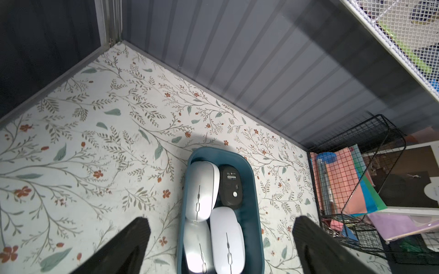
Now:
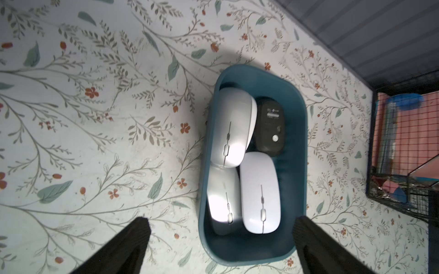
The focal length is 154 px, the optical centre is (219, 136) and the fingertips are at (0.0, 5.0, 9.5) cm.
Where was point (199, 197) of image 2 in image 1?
[177, 252]
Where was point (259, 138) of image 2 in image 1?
[223, 195]
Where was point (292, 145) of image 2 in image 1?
[248, 199]
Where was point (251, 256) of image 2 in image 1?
out of view
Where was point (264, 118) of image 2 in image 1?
[225, 180]
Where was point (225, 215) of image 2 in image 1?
[200, 265]
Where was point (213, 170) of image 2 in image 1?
[188, 225]
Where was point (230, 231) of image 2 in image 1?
out of view
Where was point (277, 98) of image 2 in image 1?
[234, 165]
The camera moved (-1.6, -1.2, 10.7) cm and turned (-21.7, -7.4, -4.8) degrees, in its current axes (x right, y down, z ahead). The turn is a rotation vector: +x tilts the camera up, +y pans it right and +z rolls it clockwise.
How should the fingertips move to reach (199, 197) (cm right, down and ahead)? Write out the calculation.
Match in image 1: (177, 252)
Lens distortion: small, but non-square pixels can throw off triangulation
Estimated depth ≈ 19.7 cm
Right of the camera ≈ -2.5 cm
Down from the camera ≈ 7.3 cm
Offset = (right, down, depth) − fingertips = (-2.5, 7.3, 19.7) − (0.0, 5.0, 9.5) = (-2.5, 2.3, 10.2) cm
Between the fingers? no
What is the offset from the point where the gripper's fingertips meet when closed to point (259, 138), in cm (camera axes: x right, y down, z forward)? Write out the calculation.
Match in image 1: (223, 195)
Lens distortion: small
Corrected for the turn = (223, 195) rotated by (21.7, 7.4, 4.8) degrees = (240, 135)
Shift in x = 240 − 259 = -19 px
Pixels from centre = 240 − 219 = 21 px
Depth = (focal length × move right − pixels from centre × move ahead) / shift = (154 × (-1.6) − 21 × 10.7) / (-19) = (-246.4 − 224.7) / (-19) = -471.1 / (-19) = 24.8 cm
Right of the camera = (x − centre x) × depth / focal length = (259 − 219) × 24.8 / 154 = 6.4 cm
Down from the camera = (y − centre y) × depth / focal length = (138 − 136) × 24.8 / 154 = 0.3 cm
Offset = (right, down, depth) − fingertips = (6.4, 0.3, 24.8) − (0.0, 5.0, 9.5) = (6.4, -4.7, 15.3) cm
Between the fingers? no
